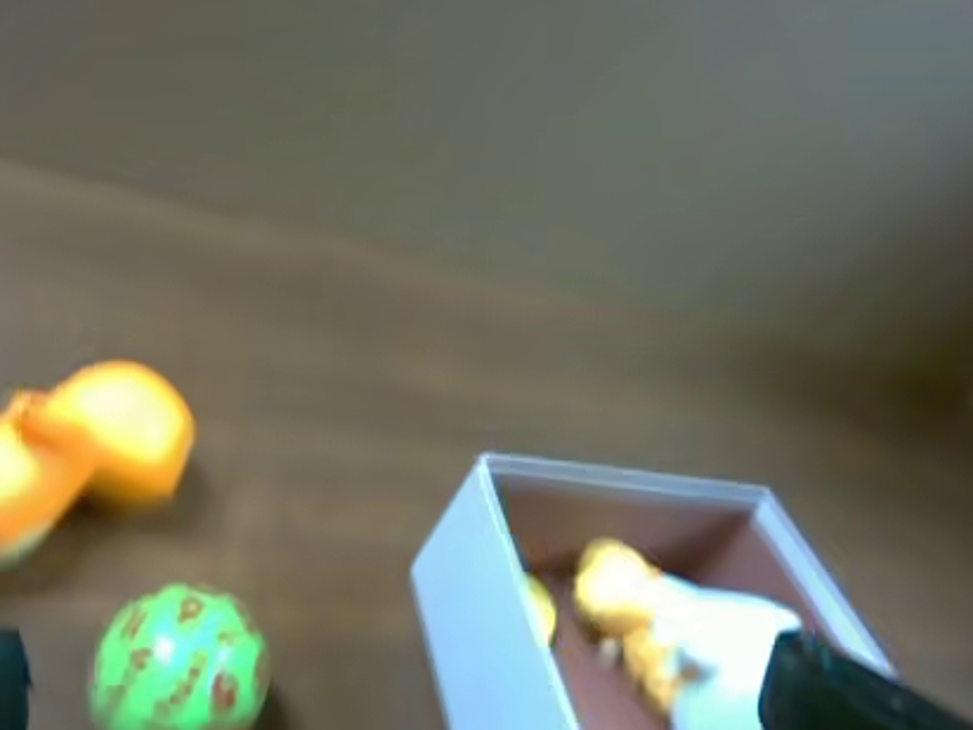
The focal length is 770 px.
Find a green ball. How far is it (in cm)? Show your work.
Position in the image: (178, 665)
Opposite edges: (95, 658), (262, 700)
Span in the image = √((262 − 95)² + (700 − 658)²) = 172 px
Real span ≈ 6.3 cm
Depth = focal length × real span / span in the image = 770 × 6.3 / 172 = 28.2 cm
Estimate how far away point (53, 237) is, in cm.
53.1
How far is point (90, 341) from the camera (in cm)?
46.7
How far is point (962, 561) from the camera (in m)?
0.649
